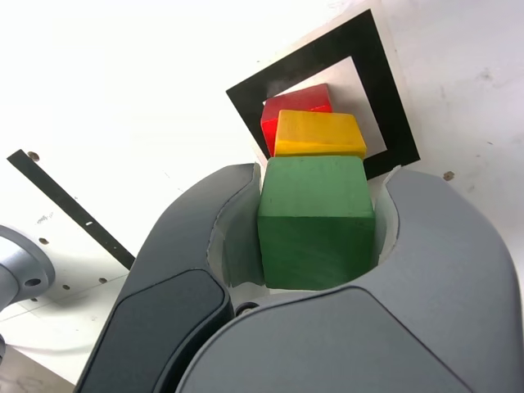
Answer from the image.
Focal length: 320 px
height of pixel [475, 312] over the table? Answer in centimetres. 17.2 cm.
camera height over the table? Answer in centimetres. 20.9 cm.
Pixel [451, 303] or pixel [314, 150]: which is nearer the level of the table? Pixel [314, 150].
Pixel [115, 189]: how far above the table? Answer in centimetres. 0.0 cm.
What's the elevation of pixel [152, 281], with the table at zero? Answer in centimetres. 16.3 cm.
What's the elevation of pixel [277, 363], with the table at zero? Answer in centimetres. 18.2 cm.
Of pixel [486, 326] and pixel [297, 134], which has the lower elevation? Pixel [297, 134].
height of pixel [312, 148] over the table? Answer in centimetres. 8.1 cm.
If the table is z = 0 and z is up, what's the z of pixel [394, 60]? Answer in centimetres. 0.0 cm.
